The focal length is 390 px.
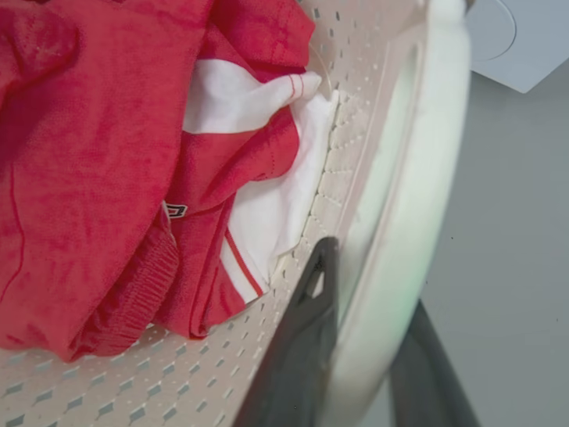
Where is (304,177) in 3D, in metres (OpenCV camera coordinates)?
(0.011, -0.019, 0.204)

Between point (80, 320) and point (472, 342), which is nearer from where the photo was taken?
point (80, 320)

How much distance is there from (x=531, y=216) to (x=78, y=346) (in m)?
0.440

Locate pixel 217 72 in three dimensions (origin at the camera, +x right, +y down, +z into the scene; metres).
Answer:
(-0.031, -0.068, 0.195)

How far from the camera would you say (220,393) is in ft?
0.571

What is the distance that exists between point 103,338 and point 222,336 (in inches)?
2.08

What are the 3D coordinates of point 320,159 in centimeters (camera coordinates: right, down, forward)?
(1.9, -2.9, 20.3)

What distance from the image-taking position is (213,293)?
0.204 metres

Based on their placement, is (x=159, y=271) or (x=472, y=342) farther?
(x=472, y=342)

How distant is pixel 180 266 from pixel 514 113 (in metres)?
0.426

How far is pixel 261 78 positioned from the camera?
8.28 inches

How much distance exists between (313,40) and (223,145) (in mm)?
76

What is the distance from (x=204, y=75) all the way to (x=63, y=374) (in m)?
0.152

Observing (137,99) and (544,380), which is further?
(544,380)

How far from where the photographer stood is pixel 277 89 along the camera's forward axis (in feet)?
0.650

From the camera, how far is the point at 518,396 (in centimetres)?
37.4

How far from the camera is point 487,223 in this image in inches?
16.14

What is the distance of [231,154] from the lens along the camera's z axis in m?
0.199

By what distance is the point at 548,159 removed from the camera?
0.416 metres

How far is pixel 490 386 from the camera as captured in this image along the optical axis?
1.243ft

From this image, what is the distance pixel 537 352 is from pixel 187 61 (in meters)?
0.436
